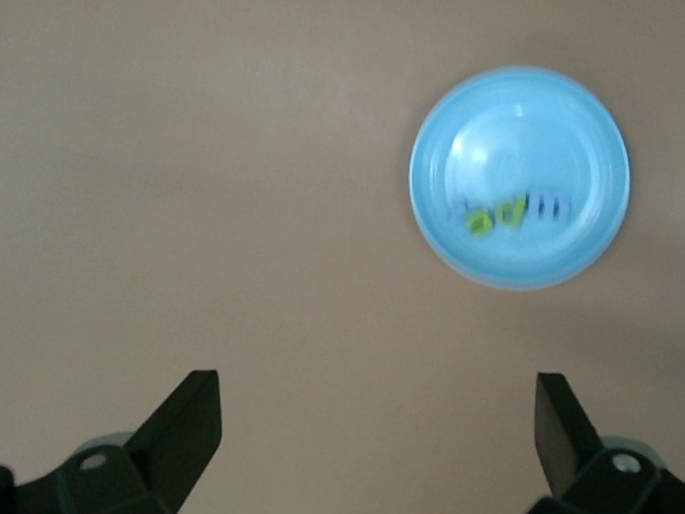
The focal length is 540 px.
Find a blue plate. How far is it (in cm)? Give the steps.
Position in the image: (519, 162)
Edge pixels: (519, 67), (519, 288)
Span in the image = 288 - 67 = 221 px
Actual span ≈ 20.6 cm
Depth = focal length × actual span / span in the image = 540 × 20.6 / 221 = 50.3 cm
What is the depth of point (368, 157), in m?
0.547
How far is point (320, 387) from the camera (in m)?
0.569
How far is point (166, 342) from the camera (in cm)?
60.1
